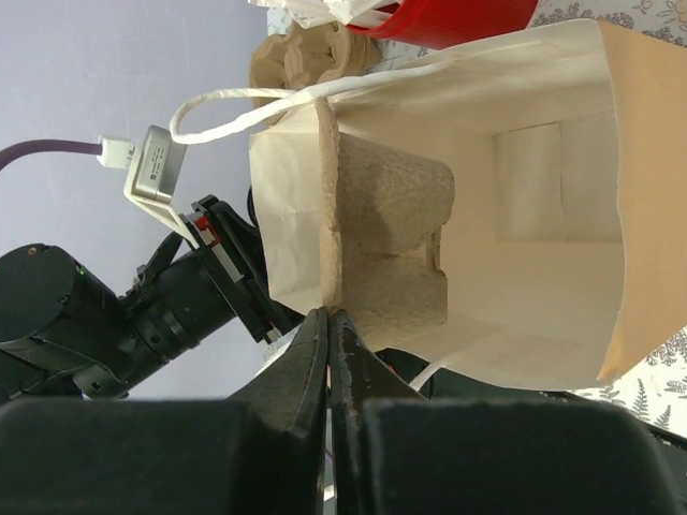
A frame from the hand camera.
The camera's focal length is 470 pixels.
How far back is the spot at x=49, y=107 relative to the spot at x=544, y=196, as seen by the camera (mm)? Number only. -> 195
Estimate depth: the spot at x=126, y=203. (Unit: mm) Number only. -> 679
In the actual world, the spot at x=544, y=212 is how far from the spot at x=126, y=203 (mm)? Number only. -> 569
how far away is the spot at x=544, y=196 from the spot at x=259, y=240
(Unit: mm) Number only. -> 248
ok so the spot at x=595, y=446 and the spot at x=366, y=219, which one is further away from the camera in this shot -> spot at x=366, y=219
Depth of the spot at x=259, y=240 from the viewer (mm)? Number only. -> 316
